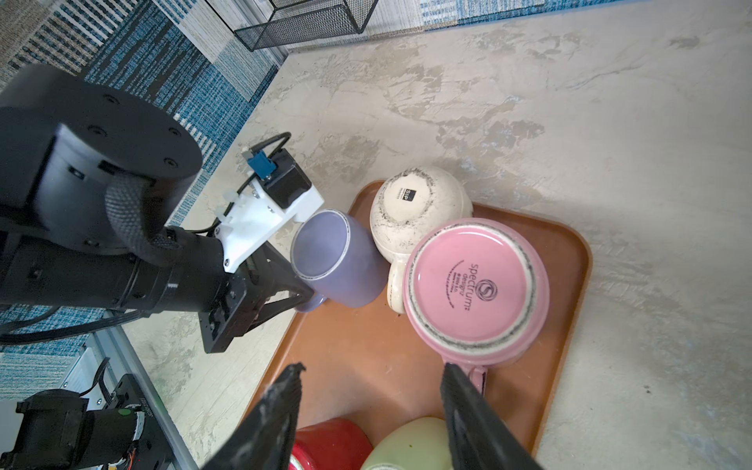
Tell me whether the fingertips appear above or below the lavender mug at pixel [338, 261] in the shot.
Below.
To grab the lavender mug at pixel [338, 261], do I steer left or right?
Left.
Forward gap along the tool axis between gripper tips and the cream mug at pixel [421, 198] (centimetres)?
About 16 cm.
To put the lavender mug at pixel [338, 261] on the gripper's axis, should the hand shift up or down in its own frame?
Down.
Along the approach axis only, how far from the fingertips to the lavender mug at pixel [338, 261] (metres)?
About 0.15 m.
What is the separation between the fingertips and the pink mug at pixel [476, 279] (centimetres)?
About 10 cm.
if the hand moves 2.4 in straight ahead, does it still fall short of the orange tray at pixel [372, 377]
Yes.
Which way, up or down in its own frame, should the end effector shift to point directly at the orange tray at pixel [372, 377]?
Down.
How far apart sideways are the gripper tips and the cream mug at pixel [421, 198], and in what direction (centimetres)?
Right by 5 cm.
